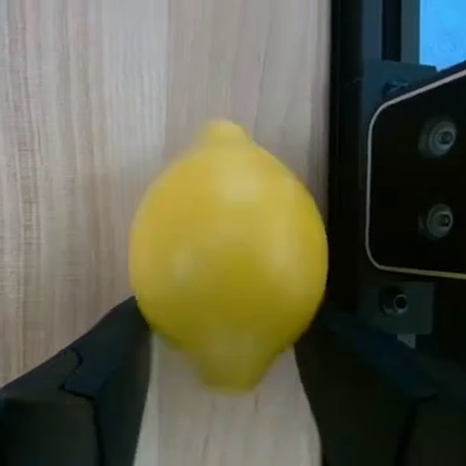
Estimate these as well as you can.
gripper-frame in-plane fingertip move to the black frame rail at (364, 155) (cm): 4.1 to the right / 3.7 up
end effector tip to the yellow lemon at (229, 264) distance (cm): 2.9
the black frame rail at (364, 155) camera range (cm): 11.3
